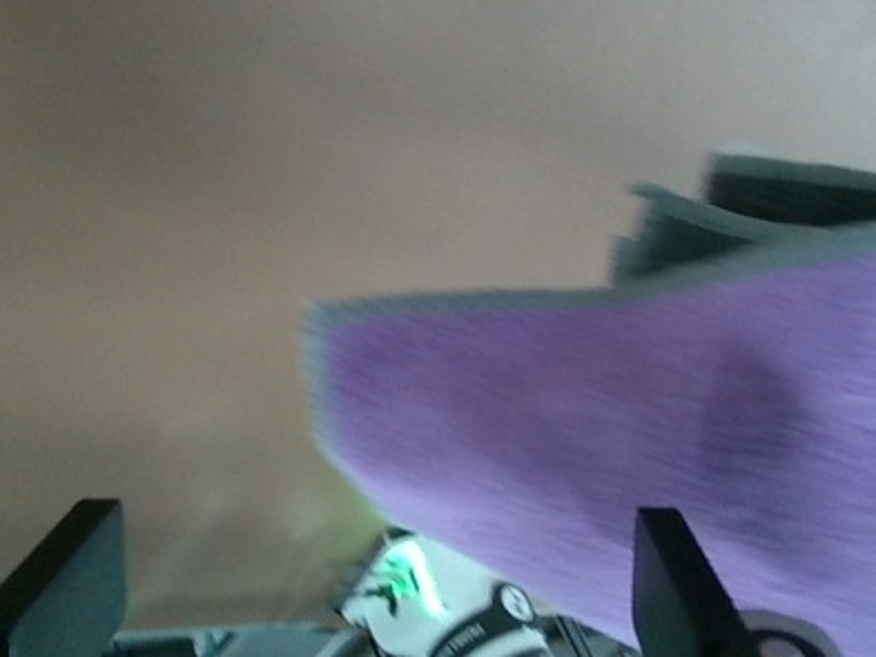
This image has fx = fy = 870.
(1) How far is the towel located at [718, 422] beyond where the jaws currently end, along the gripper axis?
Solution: It's 1.8 cm.
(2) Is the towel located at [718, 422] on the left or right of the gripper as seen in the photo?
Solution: Right, judging by the image.
